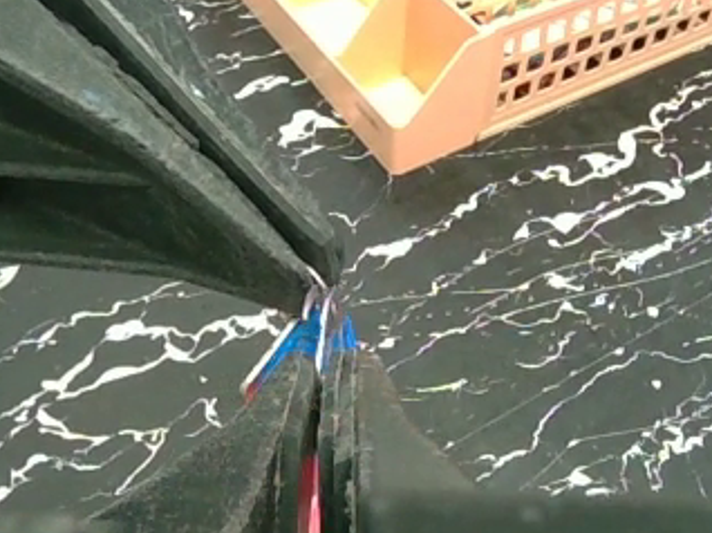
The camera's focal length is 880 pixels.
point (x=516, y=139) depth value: 591 mm
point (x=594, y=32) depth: 577 mm
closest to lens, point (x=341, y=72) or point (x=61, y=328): point (x=61, y=328)
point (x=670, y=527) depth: 34 mm
